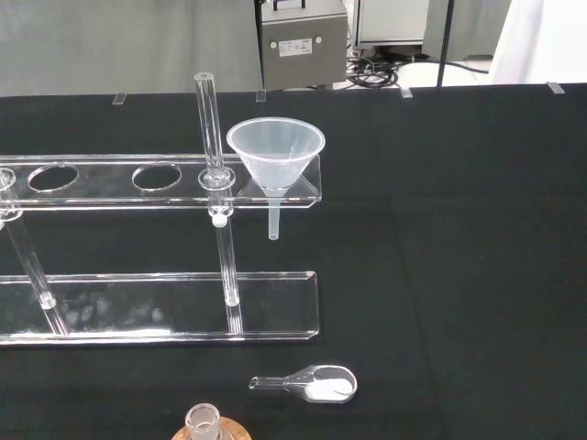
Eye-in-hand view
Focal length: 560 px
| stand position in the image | (302, 188) |
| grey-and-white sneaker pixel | Not in this picture. |
